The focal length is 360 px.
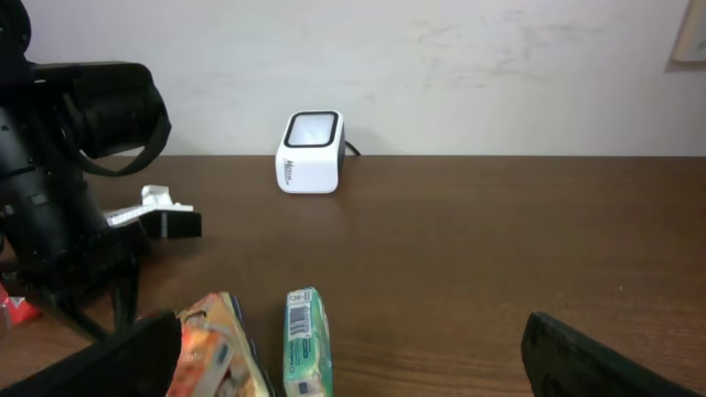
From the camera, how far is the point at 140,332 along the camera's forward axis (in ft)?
0.26

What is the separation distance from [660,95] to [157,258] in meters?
0.72

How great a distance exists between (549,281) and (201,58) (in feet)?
1.99

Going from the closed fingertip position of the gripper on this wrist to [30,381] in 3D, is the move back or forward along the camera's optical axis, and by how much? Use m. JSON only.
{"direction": "back", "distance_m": 0.036}

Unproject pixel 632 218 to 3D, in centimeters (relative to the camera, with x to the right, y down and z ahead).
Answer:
(33.3, 2.6, 41.8)

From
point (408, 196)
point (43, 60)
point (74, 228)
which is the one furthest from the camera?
point (43, 60)

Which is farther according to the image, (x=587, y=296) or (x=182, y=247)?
(x=182, y=247)

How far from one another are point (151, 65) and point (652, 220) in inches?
30.70

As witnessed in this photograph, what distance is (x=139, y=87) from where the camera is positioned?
27.4 centimetres

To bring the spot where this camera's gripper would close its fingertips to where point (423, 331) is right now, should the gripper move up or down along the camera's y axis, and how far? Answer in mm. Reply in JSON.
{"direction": "down", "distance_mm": 78}

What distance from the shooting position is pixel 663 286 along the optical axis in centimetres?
32.4

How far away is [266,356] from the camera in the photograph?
289 mm

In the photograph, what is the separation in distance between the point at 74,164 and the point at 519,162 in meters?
0.57

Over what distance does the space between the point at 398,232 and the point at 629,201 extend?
0.986ft

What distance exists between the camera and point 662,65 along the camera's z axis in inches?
19.62

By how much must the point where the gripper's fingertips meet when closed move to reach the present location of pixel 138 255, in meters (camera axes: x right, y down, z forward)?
(-0.157, 0.008, 0.170)

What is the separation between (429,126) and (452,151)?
0.06 metres

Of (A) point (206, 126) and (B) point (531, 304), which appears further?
(A) point (206, 126)

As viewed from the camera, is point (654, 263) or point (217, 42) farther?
point (217, 42)

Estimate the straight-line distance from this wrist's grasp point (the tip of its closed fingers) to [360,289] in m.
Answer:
0.26

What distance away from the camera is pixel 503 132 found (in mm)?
583

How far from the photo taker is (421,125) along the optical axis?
59.9cm

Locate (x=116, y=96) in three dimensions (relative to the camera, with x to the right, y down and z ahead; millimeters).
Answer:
(-172, -74, 261)

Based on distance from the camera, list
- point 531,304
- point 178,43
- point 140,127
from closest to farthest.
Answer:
1. point 140,127
2. point 531,304
3. point 178,43

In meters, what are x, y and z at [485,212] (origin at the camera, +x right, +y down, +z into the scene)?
(0.173, 0.019, 0.454)

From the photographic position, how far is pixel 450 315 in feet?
1.02

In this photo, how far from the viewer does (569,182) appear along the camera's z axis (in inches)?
19.86
